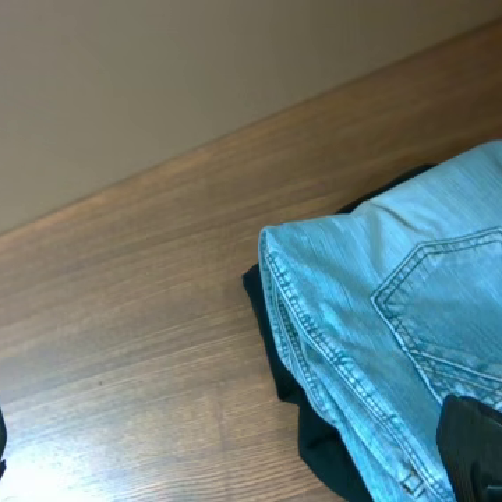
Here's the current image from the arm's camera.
Straight-line range from the fingertips to the black garment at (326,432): 9.9 in.
Seen from the wrist camera, the denim shorts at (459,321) are offset from the fingertips by 6.2 in to the right.
